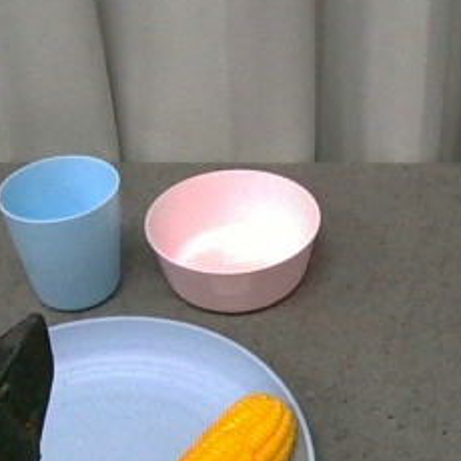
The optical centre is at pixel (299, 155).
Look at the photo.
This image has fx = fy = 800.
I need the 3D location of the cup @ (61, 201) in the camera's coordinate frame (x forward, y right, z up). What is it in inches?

(22.0, -6.6, -1.3)

